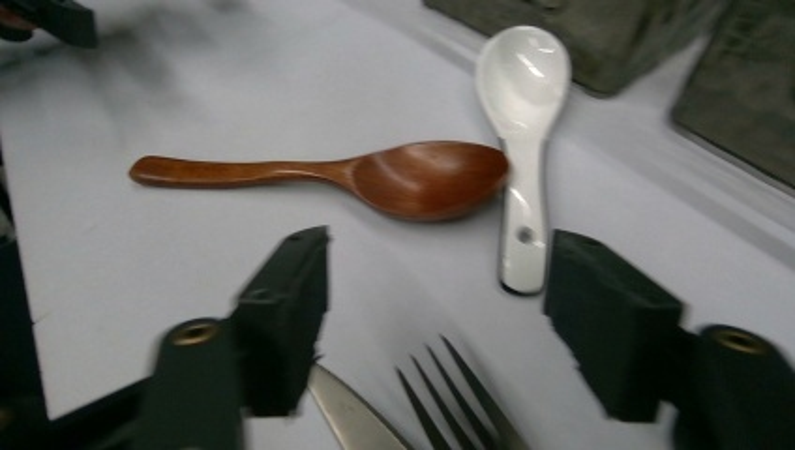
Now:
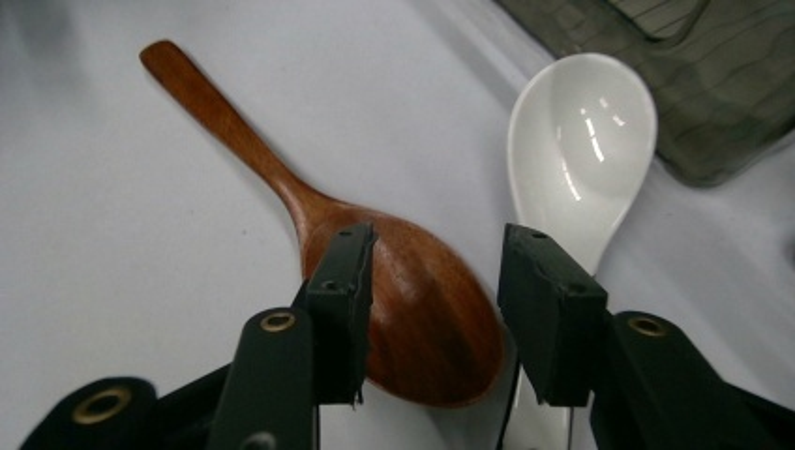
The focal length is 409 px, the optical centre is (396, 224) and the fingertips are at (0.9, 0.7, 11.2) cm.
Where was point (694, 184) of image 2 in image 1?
[601, 96]
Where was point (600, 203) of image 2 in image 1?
[542, 110]
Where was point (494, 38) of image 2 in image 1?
[458, 40]
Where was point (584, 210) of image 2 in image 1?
[533, 117]
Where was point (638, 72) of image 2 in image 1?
[549, 30]
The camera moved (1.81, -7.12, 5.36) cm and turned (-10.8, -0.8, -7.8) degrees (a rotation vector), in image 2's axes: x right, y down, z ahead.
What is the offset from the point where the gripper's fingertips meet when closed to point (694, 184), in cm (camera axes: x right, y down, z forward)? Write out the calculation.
Match in image 1: (601, 96)
Lens distortion: small
Without the rotation = (601, 96) rotated by (10.8, 0.8, 7.8) degrees = (646, 37)
Parallax in y = 37 - 184 = -147 px
Pixels from centre = 37 - 224 = -187 px
Depth = (focal length · move down - pixels from centre · move ahead) / parallax = (409 · (-7.12) - (-187) · 5.36) / (-147) = (-2912.08 - (-1002.32)) / (-147) = -1909.76 / (-147) = 13.0 cm
Right of the camera = (x - centre x) · depth / focal length = (694 - 396) · 13.0 / 409 = 9.5 cm
Down from the camera = (y - centre y) · depth / focal length = (184 - 224) · 13.0 / 409 = -1.3 cm
Offset = (right, down, depth) - fingertips = (9.5, -1.3, 13.0) - (0.9, 0.7, 11.2) = (8.6, -2.0, 1.8) cm
Between the fingers? no
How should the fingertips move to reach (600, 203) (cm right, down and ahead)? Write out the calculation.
Match in image 1: (542, 110)
Lens distortion: small
Without the rotation = (542, 110) rotated by (10.8, 0.8, 7.8) degrees = (580, 44)
Parallax in y = 44 - 203 = -159 px
Pixels from centre = 44 - 224 = -180 px
Depth = (focal length · move down - pixels from centre · move ahead) / parallax = (409 · (-7.12) - (-180) · 5.36) / (-159) = (-2912.08 - (-964.8)) / (-159) = -1947.28 / (-159) = 12.2 cm
Right of the camera = (x - centre x) · depth / focal length = (600 - 396) · 12.2 / 409 = 6.1 cm
Down from the camera = (y - centre y) · depth / focal length = (203 - 224) · 12.2 / 409 = -0.6 cm
Offset = (right, down, depth) - fingertips = (6.1, -0.6, 12.2) - (0.9, 0.7, 11.2) = (5.2, -1.3, 1.0) cm
Between the fingers? no
